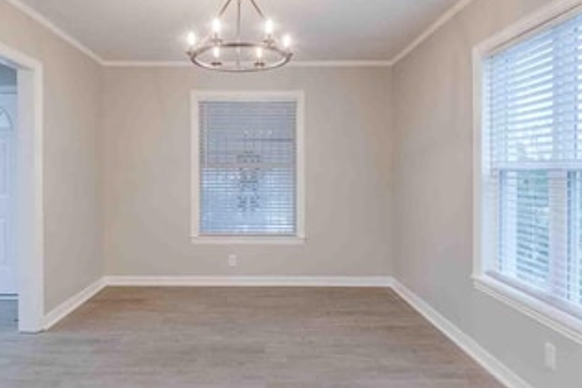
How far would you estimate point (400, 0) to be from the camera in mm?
3946

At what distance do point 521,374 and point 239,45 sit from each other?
2490mm

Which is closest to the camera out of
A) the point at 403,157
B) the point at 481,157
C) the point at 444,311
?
the point at 481,157

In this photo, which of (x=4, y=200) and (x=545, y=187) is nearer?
(x=545, y=187)

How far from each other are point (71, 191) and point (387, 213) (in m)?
3.45

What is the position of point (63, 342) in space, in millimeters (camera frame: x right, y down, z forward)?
(-1758, 1149, 3891)

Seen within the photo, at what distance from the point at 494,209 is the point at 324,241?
2671mm

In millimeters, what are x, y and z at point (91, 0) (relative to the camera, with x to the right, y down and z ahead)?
(-1472, -1415, 3785)

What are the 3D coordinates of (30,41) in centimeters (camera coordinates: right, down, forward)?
(-207, -121, 405)

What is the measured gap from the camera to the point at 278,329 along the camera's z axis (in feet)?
14.3

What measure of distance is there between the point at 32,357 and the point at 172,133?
303cm

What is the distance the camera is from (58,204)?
460 cm

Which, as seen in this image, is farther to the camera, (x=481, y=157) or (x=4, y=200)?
(x=4, y=200)

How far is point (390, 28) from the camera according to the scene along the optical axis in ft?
15.4

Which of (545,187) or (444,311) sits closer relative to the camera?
(545,187)

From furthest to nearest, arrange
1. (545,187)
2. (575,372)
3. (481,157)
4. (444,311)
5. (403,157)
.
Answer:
(403,157) > (444,311) > (481,157) > (545,187) > (575,372)

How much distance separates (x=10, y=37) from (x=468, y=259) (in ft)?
12.2

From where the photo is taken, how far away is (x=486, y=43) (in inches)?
140

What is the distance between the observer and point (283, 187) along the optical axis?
6.12 meters

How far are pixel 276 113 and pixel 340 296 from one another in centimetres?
220

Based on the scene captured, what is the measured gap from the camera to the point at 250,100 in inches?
237

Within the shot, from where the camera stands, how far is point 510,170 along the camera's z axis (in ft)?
11.2

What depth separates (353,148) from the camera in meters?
6.09
